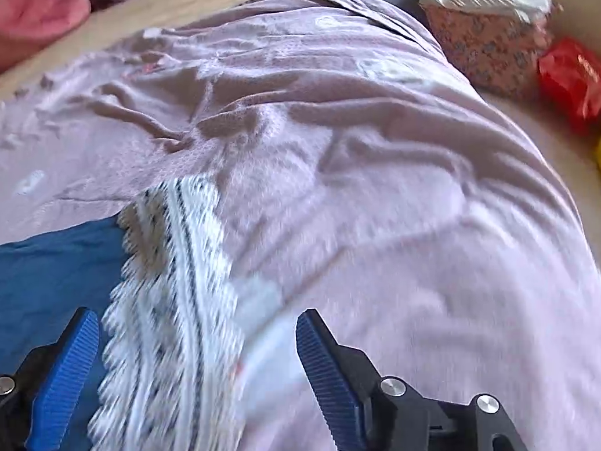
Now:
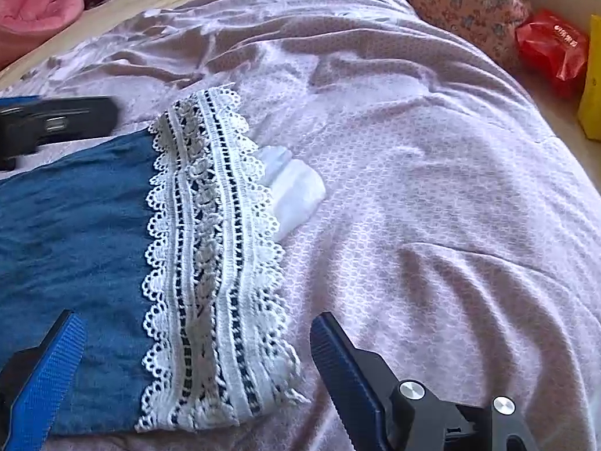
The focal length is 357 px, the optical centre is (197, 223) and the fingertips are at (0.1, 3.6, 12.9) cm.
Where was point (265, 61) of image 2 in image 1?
[266, 138]
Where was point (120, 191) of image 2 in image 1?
[83, 296]
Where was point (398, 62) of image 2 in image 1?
[430, 151]
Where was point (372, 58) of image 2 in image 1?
[398, 142]
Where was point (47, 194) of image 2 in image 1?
[12, 285]
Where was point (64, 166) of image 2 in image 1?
[30, 252]
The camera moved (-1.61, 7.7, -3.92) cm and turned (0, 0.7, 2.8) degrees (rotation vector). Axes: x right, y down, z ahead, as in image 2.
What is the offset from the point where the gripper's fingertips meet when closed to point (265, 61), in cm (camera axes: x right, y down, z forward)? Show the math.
In image 1: (266, 138)
Lens distortion: too large to triangulate
Depth ≈ 28.1 cm
Right of the camera ≈ 5.9 cm
Down from the camera ≈ -14.0 cm
From the fingertips = (right, down, depth) − fingertips = (5.9, -14.0, 28.1) − (0.1, 3.6, 12.9) = (5.8, -17.6, 15.2) cm
Between the fingers? no
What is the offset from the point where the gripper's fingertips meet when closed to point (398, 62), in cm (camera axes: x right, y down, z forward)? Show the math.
In image 1: (430, 151)
Lens distortion: too large to triangulate
Depth ≈ 23.7 cm
Right of the camera ≈ 16.6 cm
Down from the camera ≈ -13.2 cm
From the fingertips = (right, down, depth) − fingertips = (16.6, -13.2, 23.7) − (0.1, 3.6, 12.9) = (16.5, -16.8, 10.8) cm
Between the fingers? no
